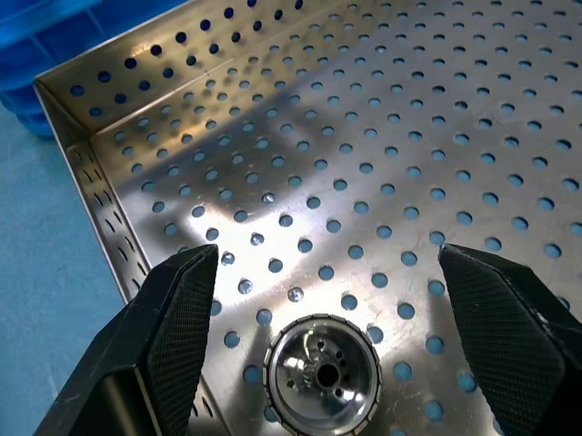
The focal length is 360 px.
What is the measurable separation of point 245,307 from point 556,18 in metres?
0.226

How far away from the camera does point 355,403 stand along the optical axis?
10.3cm

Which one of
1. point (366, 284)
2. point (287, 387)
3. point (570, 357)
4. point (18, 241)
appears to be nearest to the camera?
point (570, 357)

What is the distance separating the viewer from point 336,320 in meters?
0.115

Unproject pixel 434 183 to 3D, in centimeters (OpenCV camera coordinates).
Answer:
(6.7, -1.5, 15.8)

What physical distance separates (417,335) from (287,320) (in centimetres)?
4.8

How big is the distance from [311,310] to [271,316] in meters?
0.016

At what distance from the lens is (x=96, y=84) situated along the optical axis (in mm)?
181

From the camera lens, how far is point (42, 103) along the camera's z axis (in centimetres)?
15.9

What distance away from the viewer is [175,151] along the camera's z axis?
18.6cm

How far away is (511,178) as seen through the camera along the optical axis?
15.5cm

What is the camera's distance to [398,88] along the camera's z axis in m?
0.188

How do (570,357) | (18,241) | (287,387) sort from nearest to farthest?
(570,357) → (287,387) → (18,241)

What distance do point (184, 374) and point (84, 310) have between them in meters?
0.097

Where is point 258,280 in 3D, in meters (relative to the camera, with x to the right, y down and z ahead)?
(-0.010, 0.026, 0.148)

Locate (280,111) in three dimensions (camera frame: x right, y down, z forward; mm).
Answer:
(-2, -56, 190)

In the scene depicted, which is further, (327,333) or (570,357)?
(327,333)

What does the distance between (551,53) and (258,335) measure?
20.4 centimetres

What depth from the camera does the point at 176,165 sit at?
0.182 m

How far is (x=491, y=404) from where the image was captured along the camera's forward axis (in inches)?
2.96

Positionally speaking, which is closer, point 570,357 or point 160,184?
point 570,357

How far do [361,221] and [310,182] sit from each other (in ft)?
0.100
